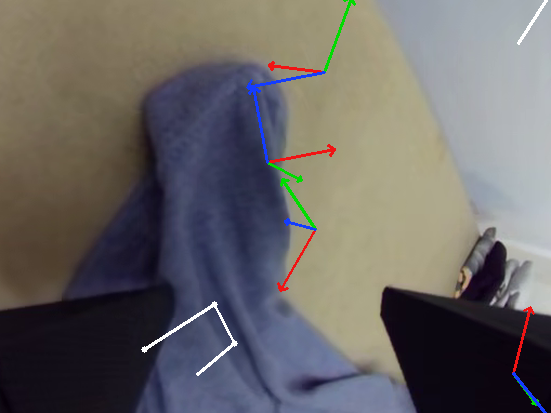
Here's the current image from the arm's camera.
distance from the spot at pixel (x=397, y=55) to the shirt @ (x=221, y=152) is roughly 18.0 cm
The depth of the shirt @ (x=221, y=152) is 12.5 cm.
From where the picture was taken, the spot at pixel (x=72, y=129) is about 10.0 cm away.
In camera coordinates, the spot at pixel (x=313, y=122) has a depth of 18.7 cm.
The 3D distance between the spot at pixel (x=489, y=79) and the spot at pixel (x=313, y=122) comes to 28.6 cm.
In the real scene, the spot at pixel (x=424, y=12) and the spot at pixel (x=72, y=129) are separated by 31.7 cm, point to point.
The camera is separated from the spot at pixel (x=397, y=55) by 24.1 cm.
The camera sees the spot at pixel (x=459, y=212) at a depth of 48.2 cm.
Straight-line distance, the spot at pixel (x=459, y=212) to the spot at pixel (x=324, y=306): 33.3 cm.
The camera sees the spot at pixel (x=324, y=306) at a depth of 24.4 cm.
